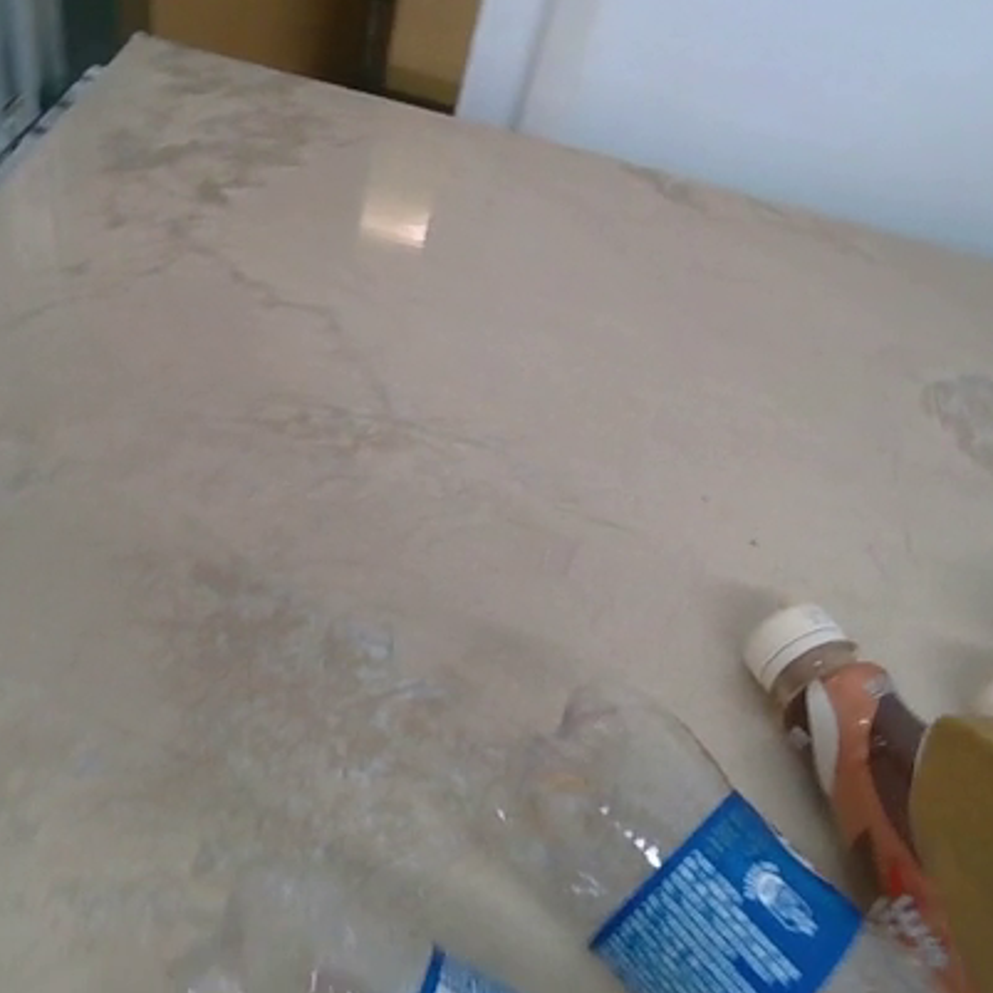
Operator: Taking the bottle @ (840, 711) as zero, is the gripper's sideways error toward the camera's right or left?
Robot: Left.
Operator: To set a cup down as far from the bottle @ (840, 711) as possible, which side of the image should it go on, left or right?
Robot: Left.
